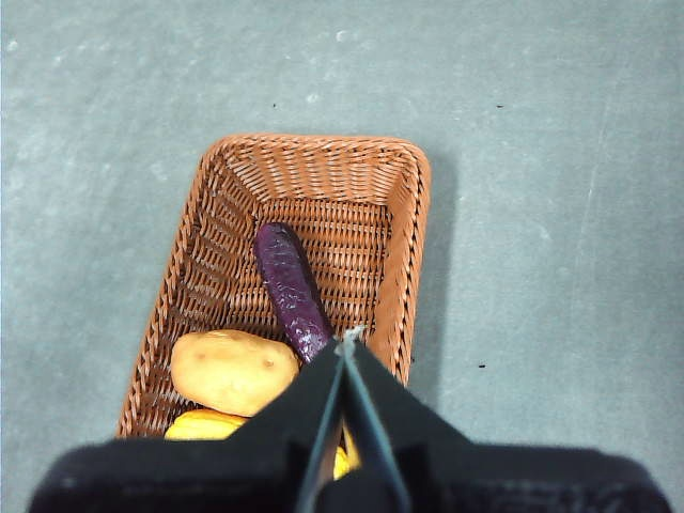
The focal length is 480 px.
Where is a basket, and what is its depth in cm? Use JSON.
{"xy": [401, 214], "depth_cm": 38.4}
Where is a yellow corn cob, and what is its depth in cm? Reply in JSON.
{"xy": [208, 426], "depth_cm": 32.8}
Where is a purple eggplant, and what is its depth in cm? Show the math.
Pixel: (291, 290)
Endpoints: (270, 299), (314, 283)
Apparent size = sqrt((314 - 270)^2 + (299 - 283)^2) = 47 px
Actual size ≈ 3.6 cm
Depth = focal length * actual size / apparent size = 480 * 3.6 / 47 = 36.8 cm
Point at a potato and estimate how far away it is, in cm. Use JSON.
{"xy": [233, 370], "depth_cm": 32.6}
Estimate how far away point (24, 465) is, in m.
0.396
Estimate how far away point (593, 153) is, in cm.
42.2
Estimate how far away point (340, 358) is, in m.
0.114
